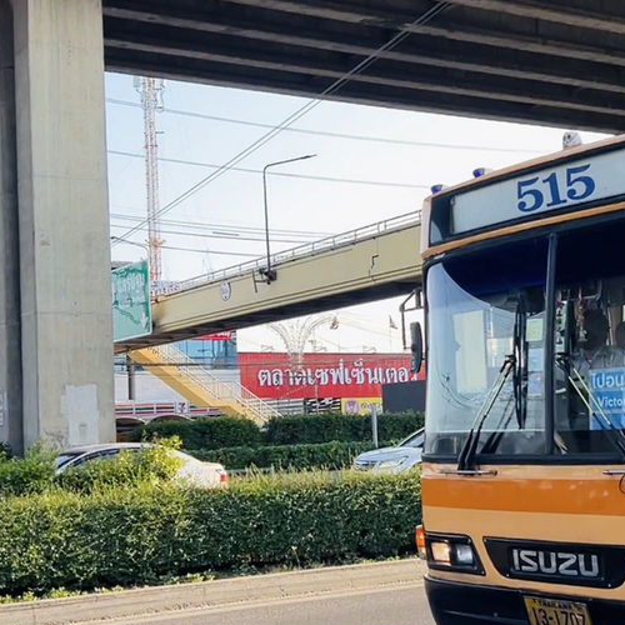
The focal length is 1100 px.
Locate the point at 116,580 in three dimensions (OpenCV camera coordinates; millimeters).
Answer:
(-2068, 2836, 11682)

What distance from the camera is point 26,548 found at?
11216 mm

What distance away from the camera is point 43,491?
13.0m

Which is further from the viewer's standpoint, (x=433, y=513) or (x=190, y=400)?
(x=190, y=400)

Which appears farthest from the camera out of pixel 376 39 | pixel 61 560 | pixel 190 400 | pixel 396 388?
pixel 190 400

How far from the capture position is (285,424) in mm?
41764

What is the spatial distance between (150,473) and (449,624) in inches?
309

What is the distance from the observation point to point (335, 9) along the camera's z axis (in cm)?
2331

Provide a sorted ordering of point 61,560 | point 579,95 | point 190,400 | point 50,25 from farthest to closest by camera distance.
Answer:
point 190,400 > point 579,95 > point 50,25 > point 61,560

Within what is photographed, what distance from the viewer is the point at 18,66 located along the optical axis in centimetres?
2051

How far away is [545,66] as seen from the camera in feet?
92.9

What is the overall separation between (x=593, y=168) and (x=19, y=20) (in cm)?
1638

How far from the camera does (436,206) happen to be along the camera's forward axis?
7233 mm

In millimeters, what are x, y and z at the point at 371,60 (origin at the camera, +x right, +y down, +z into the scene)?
(1441, -6114, 26551)

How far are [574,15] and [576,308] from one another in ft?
65.7

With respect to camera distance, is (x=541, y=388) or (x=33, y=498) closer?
(x=541, y=388)

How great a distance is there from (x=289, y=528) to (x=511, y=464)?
6811 millimetres

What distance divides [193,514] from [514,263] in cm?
664

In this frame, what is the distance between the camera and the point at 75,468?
1412 cm

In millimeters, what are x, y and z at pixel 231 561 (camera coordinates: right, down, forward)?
(-896, 2774, 12262)

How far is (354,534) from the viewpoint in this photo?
507 inches

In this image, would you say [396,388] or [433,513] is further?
[396,388]

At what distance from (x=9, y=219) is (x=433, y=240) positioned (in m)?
15.0
